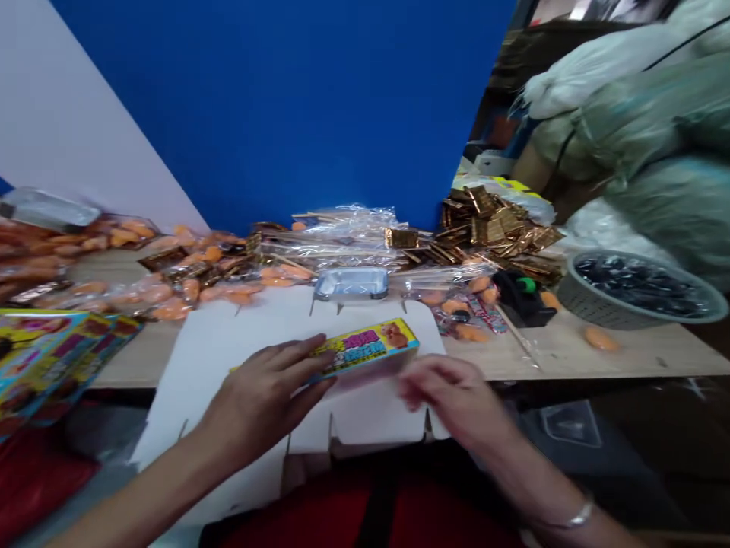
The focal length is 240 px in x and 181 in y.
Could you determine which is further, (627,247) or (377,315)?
(627,247)

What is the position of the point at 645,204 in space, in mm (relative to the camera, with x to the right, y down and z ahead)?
(850, -279, 690)

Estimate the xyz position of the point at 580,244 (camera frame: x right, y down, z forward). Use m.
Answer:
(0.565, -0.104, 0.606)

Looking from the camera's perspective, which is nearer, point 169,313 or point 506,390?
point 169,313

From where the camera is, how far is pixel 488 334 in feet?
1.462

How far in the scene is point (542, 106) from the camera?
98.0 centimetres

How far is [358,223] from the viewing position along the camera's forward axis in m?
0.563

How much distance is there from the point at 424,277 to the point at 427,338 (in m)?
0.147

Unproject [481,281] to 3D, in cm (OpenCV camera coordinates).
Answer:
(24.6, 2.1, 49.5)

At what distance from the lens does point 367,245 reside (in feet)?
1.702

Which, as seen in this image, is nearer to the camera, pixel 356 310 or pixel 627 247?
pixel 356 310

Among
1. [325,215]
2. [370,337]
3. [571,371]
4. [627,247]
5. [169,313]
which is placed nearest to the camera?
[370,337]

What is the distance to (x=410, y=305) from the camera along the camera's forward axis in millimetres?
472

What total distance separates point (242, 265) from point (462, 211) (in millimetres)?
555

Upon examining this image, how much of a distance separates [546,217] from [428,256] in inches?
20.02

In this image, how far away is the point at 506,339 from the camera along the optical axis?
44.7cm

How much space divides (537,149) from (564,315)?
1.216m

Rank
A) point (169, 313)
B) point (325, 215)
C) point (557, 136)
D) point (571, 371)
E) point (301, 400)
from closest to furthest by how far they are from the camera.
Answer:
point (301, 400)
point (571, 371)
point (169, 313)
point (325, 215)
point (557, 136)

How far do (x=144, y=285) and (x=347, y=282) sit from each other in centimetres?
40.7

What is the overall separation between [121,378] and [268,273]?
322mm

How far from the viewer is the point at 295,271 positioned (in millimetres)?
515

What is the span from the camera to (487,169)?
1.519 meters

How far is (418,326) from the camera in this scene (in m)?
0.434
